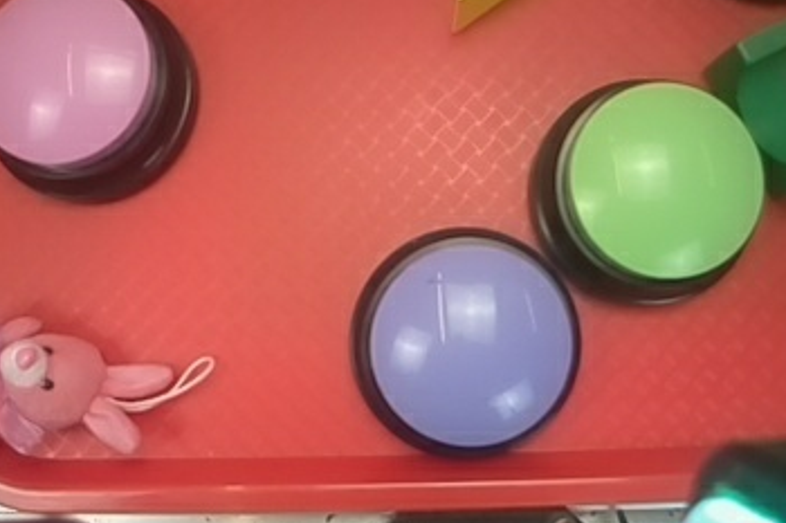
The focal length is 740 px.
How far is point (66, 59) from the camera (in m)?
0.266
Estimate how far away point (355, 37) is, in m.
0.301
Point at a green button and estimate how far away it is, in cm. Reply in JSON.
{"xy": [659, 187], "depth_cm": 26.4}
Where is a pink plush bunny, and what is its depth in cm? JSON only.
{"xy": [34, 384], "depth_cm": 26.0}
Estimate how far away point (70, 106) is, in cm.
26.6
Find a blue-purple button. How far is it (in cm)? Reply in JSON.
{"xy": [468, 340], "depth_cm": 25.5}
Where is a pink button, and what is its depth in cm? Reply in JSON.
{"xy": [72, 81], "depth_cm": 26.5}
